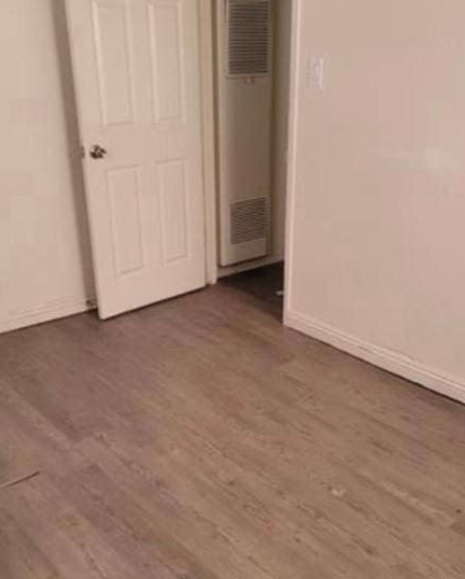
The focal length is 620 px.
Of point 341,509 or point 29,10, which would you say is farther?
point 29,10

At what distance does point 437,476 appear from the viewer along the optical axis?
2.19m

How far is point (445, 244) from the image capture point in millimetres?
2525

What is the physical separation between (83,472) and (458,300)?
162 cm

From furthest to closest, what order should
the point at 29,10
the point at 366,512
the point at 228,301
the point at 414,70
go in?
the point at 228,301 → the point at 29,10 → the point at 414,70 → the point at 366,512

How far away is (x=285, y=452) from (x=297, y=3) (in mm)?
1931

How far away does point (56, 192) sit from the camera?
3.26m

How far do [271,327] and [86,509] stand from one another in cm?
154

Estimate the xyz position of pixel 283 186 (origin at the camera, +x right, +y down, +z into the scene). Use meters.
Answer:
(0.34, -0.68, 4.13)

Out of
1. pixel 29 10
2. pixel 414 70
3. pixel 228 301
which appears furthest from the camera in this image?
pixel 228 301

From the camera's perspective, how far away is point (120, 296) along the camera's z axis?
3.41 metres

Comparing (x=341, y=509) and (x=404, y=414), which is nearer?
(x=341, y=509)

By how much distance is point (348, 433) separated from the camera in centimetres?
244

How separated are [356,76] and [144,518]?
6.38 ft

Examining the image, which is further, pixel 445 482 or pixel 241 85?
pixel 241 85

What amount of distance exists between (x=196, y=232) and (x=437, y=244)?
1.55 m

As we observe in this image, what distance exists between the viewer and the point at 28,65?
9.82ft

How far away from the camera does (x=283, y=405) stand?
2627 mm

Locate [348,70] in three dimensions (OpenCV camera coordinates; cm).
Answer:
(50, -95, 267)

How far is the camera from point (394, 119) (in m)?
2.56

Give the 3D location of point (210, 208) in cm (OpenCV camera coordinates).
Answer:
(-13, -49, 374)

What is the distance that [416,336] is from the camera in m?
2.74

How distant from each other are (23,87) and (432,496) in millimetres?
2534
